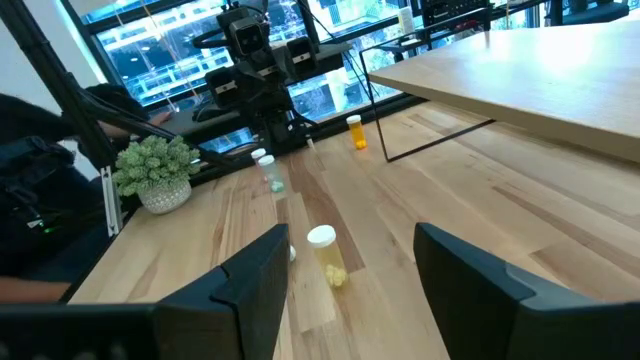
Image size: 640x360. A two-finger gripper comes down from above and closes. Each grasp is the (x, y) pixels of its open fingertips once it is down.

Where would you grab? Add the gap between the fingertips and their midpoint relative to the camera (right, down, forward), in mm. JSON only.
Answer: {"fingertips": [[307, 266], [351, 249]], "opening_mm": 46, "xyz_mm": [4, 77, 318]}

